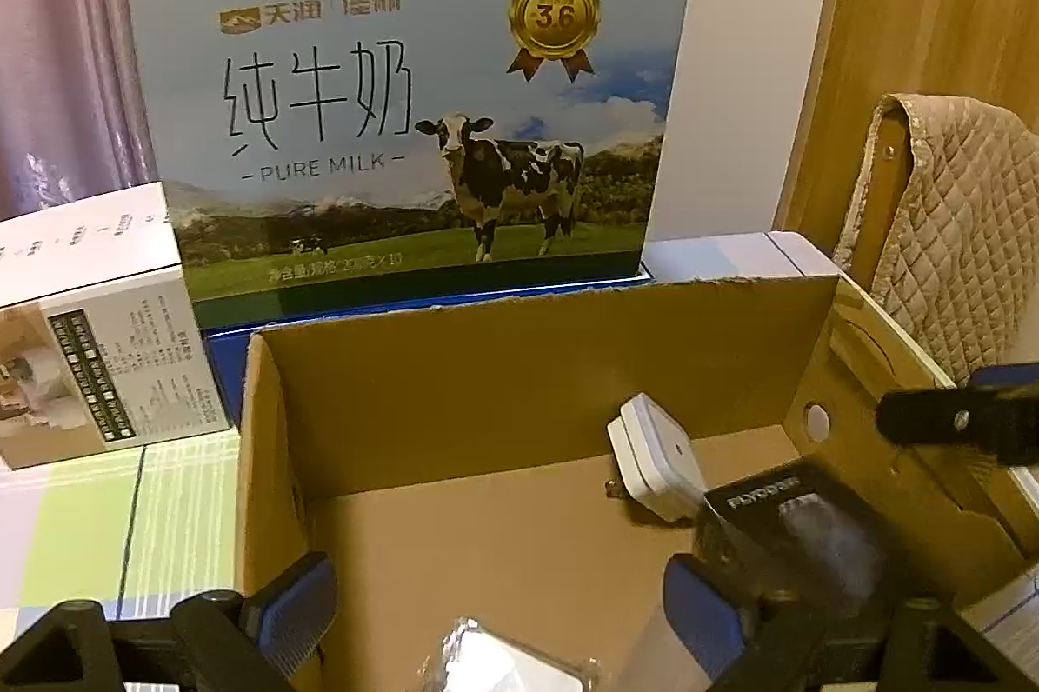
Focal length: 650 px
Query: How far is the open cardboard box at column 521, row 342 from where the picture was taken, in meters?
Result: 0.321 m
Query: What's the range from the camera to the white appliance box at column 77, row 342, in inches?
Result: 12.6 in
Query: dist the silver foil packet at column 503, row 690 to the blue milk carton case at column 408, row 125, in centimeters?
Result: 26.2 cm
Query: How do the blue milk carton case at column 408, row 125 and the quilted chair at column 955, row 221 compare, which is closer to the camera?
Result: the blue milk carton case
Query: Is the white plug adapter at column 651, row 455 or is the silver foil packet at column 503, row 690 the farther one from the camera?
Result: the white plug adapter
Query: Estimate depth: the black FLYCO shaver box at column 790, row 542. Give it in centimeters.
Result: 30.0 cm
